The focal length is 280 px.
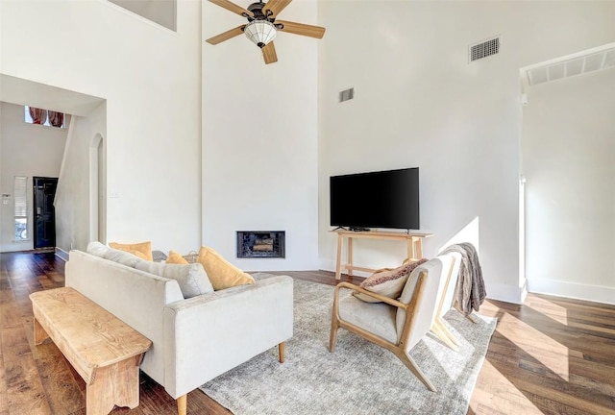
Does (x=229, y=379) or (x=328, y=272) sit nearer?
(x=229, y=379)

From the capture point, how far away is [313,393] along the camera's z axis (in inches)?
70.0

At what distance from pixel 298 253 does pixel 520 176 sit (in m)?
3.55

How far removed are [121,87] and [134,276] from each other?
13.4 feet

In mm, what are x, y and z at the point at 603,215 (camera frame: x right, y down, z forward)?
(3602, 99, 3459)

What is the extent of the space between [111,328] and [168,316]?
23.1 inches

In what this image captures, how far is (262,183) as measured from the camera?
5.30 meters

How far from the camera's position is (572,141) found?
144 inches

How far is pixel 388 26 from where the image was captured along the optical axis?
14.9 ft

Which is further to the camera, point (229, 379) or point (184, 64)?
point (184, 64)

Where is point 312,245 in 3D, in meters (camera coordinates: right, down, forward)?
(0.10, 0.72, 5.38)

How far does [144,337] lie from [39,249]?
9.25 meters

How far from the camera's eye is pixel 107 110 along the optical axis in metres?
4.40

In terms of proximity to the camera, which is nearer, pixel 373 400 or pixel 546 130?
pixel 373 400

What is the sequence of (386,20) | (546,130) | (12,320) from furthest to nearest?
(386,20) → (546,130) → (12,320)

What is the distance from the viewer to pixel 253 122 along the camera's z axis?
17.5ft

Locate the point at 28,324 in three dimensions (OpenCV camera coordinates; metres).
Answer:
(-2.78, 1.16, 2.84)

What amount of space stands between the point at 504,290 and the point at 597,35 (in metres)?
2.99

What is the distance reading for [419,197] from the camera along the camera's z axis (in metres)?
4.09

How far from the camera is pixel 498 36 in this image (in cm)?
359

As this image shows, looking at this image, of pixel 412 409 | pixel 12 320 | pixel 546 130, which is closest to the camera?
pixel 412 409

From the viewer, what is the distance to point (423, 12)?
164 inches

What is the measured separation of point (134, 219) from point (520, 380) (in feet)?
17.0
